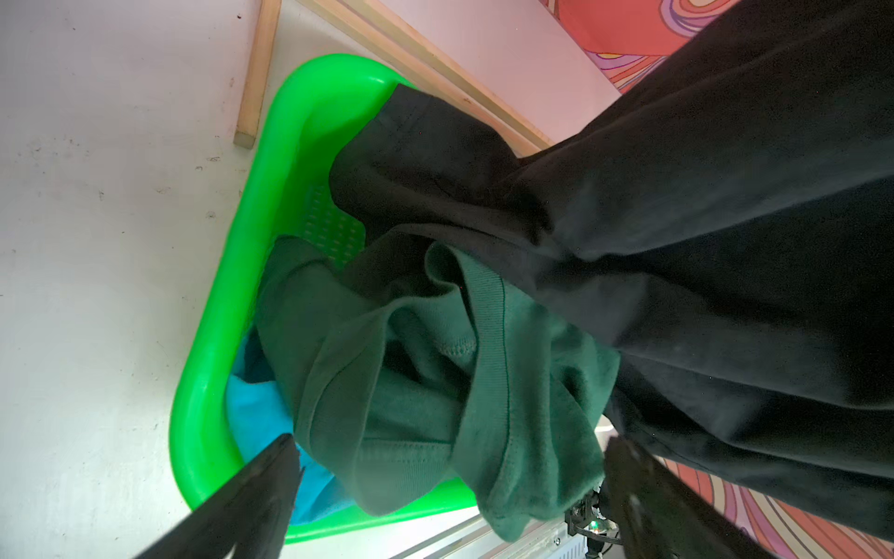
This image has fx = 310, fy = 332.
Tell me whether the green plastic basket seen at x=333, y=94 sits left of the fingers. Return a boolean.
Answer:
true
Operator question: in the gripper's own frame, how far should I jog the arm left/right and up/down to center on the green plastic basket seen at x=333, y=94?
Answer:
Go 71 millimetres to the left and 94 millimetres up.
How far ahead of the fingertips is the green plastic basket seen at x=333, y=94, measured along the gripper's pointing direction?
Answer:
That'd be 155 millimetres.
